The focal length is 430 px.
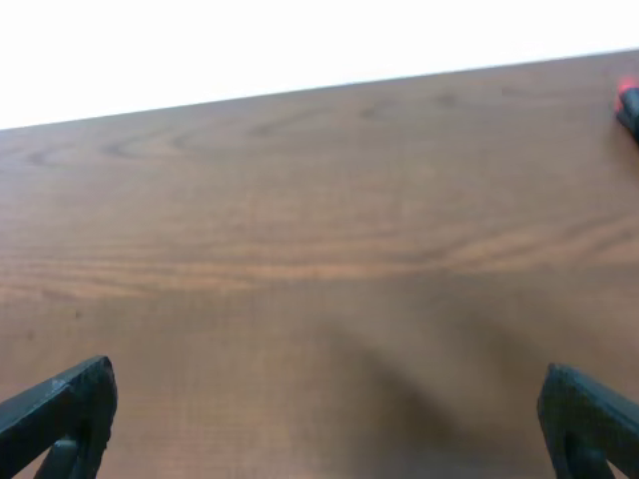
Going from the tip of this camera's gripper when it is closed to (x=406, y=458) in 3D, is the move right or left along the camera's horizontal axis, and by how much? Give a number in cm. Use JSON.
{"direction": "right", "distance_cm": 4.7}

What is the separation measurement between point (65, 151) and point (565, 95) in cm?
61.6

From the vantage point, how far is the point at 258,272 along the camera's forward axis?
1.172 ft

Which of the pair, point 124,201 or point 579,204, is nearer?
point 579,204

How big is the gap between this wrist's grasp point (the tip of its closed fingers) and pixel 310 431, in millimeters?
180

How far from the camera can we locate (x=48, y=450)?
3.19 inches

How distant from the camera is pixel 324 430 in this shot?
0.840 ft

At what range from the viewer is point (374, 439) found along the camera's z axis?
0.247 metres

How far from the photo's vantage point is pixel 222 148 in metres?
0.508

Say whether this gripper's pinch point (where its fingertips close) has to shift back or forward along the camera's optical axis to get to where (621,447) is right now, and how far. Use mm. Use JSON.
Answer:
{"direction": "back", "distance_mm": 25}

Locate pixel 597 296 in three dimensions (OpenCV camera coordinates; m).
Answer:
(0.189, 0.039, 0.289)

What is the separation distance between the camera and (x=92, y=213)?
0.456 m

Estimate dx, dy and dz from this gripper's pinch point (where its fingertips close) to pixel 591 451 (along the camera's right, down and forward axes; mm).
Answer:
(50, 6, -15)

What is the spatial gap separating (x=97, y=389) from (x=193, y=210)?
14.01 inches

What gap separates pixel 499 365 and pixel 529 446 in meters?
0.049

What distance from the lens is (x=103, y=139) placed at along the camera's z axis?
1.894 ft

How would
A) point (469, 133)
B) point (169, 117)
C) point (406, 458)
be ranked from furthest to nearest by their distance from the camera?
point (169, 117), point (469, 133), point (406, 458)

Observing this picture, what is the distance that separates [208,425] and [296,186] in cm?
23.7

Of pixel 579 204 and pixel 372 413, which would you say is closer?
pixel 372 413

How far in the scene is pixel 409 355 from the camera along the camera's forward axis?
282 millimetres

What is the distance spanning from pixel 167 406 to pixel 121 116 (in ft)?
1.553

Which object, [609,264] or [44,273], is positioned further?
[44,273]

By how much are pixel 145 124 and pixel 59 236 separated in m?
0.216

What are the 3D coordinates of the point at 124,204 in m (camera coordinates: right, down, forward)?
(-0.206, -0.037, 0.459)

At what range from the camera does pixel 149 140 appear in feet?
1.816

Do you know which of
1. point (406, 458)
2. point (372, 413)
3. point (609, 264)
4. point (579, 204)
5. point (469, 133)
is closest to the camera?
point (406, 458)

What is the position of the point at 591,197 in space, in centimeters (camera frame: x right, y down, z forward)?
(22.8, -3.5, 35.6)
